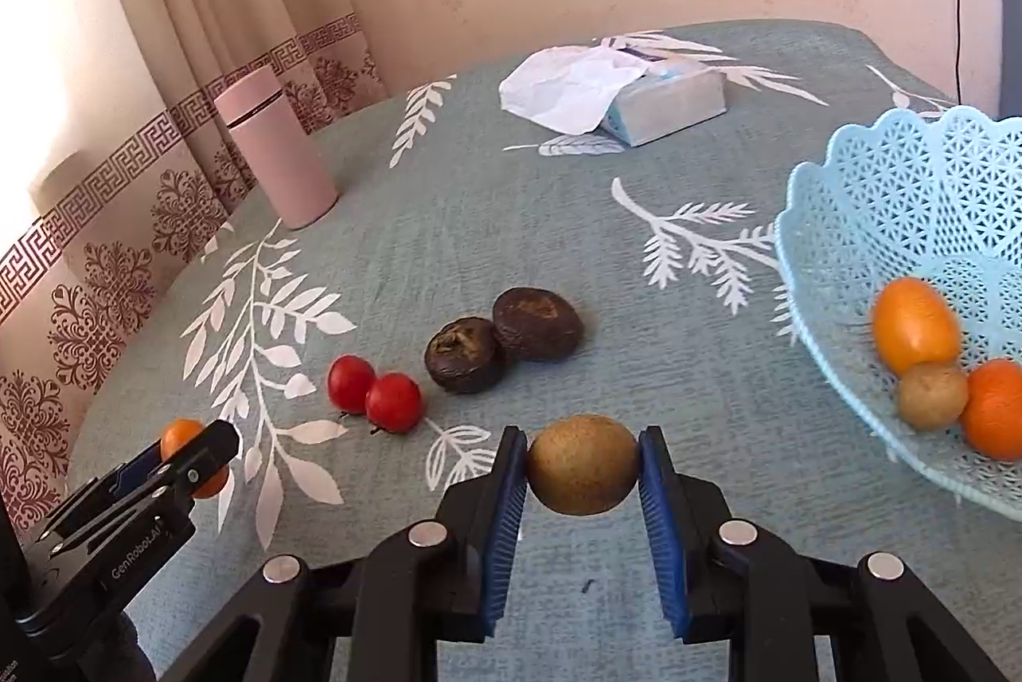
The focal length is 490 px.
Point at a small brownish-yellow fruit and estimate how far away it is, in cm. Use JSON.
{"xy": [581, 464], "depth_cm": 10.8}
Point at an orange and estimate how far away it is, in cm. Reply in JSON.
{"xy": [912, 320], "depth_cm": 15.0}
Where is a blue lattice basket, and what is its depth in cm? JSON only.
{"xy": [912, 180], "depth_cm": 20.2}
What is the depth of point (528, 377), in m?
0.22
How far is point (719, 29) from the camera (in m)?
0.45
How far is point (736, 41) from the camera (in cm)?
43.7
